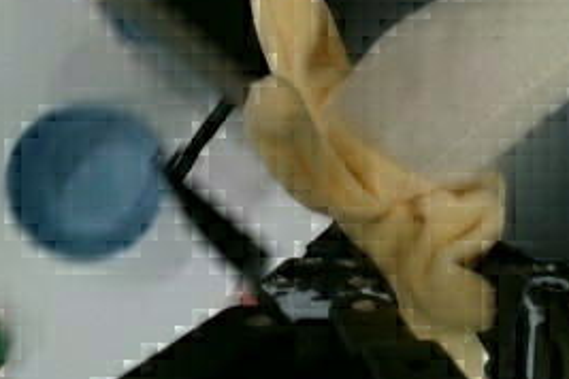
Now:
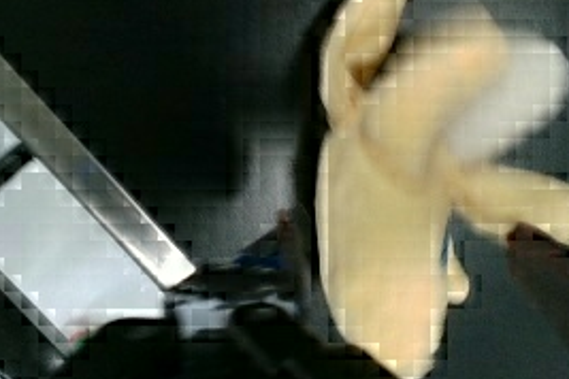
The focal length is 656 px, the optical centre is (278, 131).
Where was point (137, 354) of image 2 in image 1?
on the gripper
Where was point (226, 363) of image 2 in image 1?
on the gripper
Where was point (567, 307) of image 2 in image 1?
on the gripper
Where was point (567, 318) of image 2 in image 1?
on the gripper
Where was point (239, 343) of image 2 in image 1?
on the gripper
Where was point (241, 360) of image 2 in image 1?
on the gripper
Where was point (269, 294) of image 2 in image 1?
on the gripper
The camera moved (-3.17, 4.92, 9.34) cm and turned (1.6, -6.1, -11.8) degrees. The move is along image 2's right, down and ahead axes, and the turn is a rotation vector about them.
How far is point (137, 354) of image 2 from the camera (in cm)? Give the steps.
Match in image 1: it moves with the camera, so can't triangulate
Depth by eye ≈ 9.6 cm
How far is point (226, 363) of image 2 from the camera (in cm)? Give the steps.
Match in image 1: it moves with the camera, so can't triangulate
Depth by eye ≈ 10.5 cm
